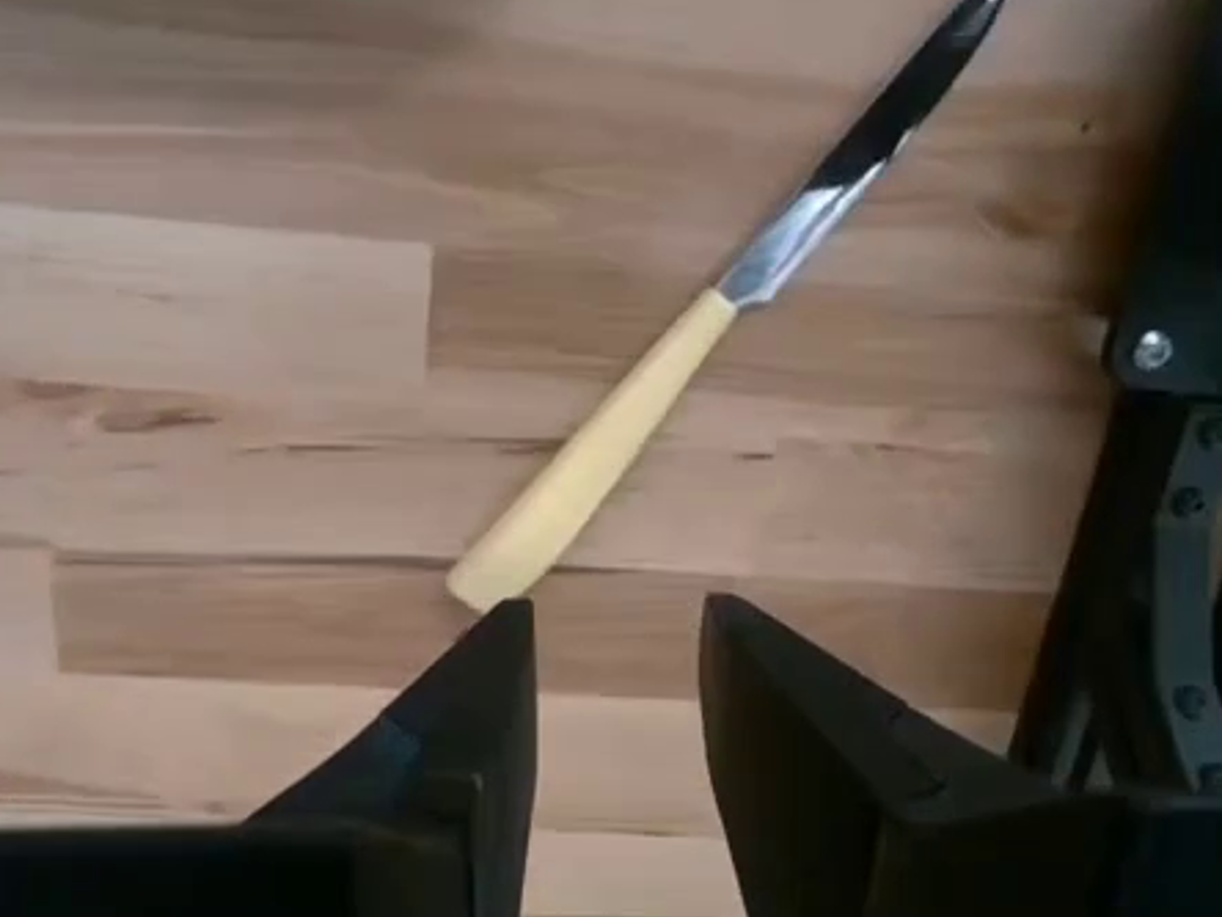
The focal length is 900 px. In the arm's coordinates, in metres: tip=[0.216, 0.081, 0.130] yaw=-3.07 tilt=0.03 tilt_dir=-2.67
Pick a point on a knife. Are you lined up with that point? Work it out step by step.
Knife: at (733, 312)
Going straight down, the gripper lands at: (549, 365)
Gap right in the picture: about 0.050 m
Gap up in the picture: about 0.014 m
Picture right, in the arm's axes = (cos(yaw), sin(yaw)) = (cos(-3.07), sin(-3.07)) = (-0.997, -0.072)
Picture up, in the arm's axes = (-sin(yaw), cos(yaw)) = (0.072, -0.997)
Move = gap right * picture right + gap up * picture up = 0.050 * (-0.997, -0.072) + 0.014 * (0.072, -0.997) = (-0.049, -0.018) m
Goal = tip + move = (0.216, 0.081) + (-0.049, -0.018) = (0.167, 0.063) m
Length of the move = sqrt((-0.049)^2 + (-0.018)^2) = 0.052 m
Lined up (within 0.02 m)? 0.052 >= 0.02, so no
